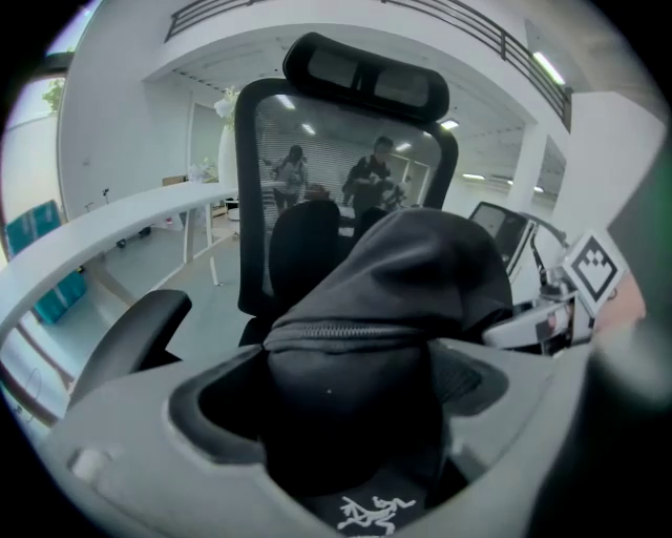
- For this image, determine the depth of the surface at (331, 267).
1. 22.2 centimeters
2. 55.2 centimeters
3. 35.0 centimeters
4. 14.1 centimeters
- 3
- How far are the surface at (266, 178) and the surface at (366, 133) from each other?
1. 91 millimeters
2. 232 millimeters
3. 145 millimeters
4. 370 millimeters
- 2
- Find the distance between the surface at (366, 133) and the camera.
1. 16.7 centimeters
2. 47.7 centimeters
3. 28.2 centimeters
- 3
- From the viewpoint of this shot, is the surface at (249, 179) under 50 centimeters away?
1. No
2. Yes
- 2
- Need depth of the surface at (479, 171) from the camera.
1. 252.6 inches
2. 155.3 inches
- 2
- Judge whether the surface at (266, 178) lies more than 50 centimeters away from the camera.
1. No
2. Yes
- 1
